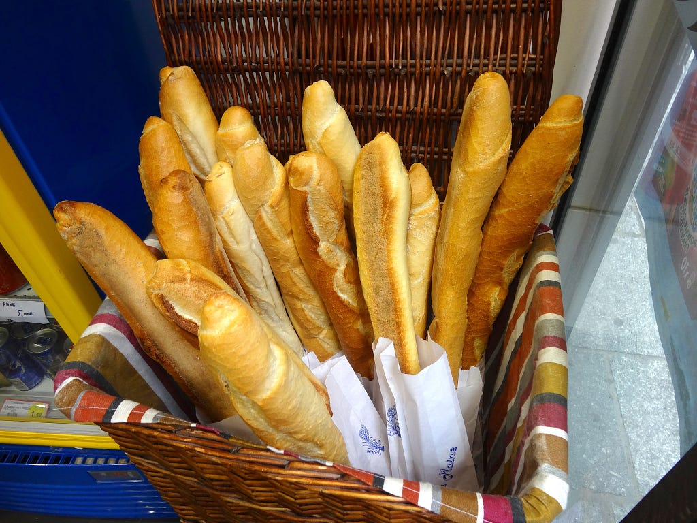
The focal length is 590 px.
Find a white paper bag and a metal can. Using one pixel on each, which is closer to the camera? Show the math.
White paper bag: pixel (426, 419), depth ≈ 61.6 cm
Metal can: pixel (46, 350), depth ≈ 99.3 cm
Depths: 61.6 < 99.3
Answer: white paper bag
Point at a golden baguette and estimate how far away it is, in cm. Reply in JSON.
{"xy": [467, 208], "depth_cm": 63.8}
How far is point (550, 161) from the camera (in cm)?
60.7
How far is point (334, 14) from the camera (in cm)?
66.5
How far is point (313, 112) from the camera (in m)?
0.646
